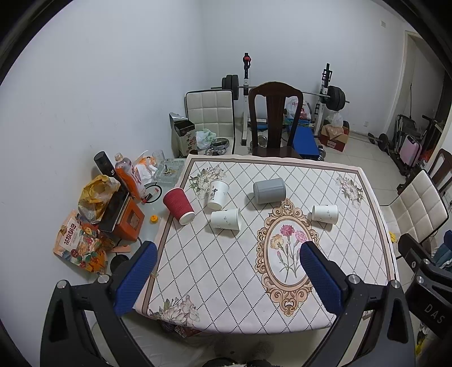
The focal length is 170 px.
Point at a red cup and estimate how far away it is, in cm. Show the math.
Pixel: (176, 201)
Endpoints: (169, 190), (188, 223)
Span in the image = sqrt((188 - 169)**2 + (223 - 190)**2) = 38 px
Physical span ~ 12.8 cm
Depth = focal length * physical span / span in the image = 170 * 12.8 / 38 = 57.3 cm
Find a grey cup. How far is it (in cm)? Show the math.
Pixel: (272, 190)
Endpoints: (268, 180), (271, 202)
Span in the image = sqrt((271 - 268)**2 + (202 - 180)**2) = 22 px
Physical span ~ 7.7 cm
Depth = focal length * physical span / span in the image = 170 * 7.7 / 22 = 59.5 cm
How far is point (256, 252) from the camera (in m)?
0.51
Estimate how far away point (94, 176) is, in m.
0.53
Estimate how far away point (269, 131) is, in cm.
130.0
